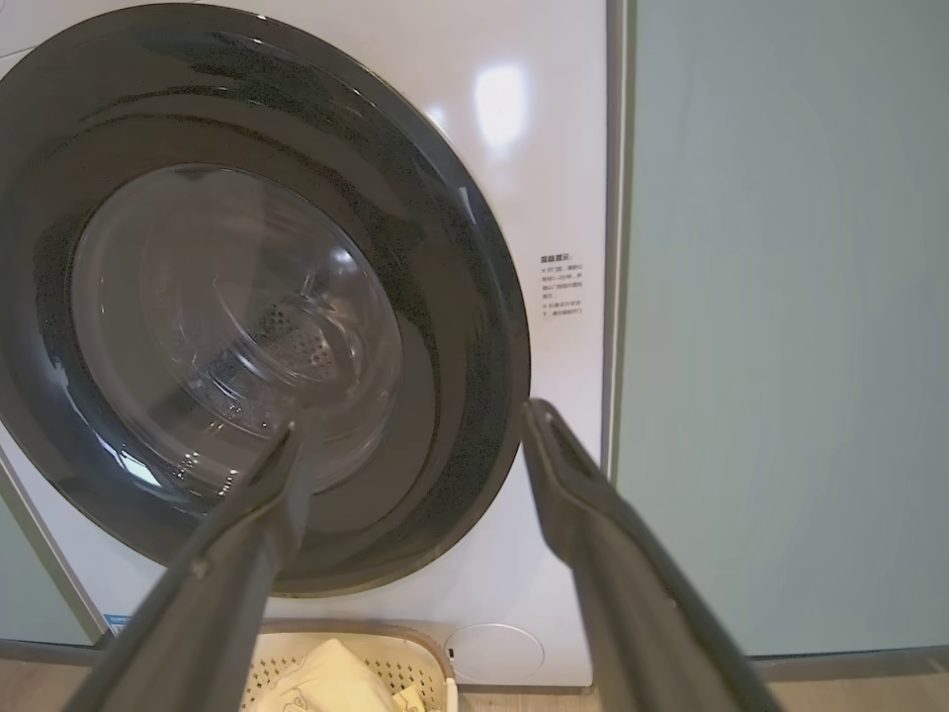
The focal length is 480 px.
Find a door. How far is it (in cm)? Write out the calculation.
Pixel: (19, 246)
Edges: (56, 36), (420, 567)
Apparent size = √((420 - 56)² + (567 - 36)²) = 644 px
True size ≈ 47.6 cm
Depth = focal length · true size / apparent size = 480 · 47.6 / 644 = 35.5 cm
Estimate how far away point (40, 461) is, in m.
0.443
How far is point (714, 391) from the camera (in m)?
0.374
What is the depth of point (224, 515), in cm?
7.4
